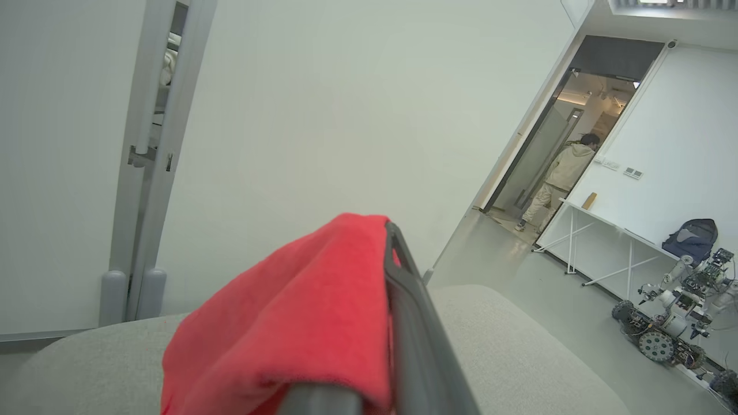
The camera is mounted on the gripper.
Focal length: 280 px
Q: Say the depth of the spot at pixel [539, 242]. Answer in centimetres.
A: 381.3 centimetres from the camera.
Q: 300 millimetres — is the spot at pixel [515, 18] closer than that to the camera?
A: No
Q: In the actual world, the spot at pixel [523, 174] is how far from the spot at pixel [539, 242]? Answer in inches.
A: approx 41.1 inches
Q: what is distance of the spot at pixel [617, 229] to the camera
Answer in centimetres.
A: That's 309.6 centimetres.
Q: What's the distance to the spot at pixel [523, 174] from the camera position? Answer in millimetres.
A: Roughly 4225 millimetres.
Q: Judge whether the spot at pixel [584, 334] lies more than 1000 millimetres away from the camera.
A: Yes
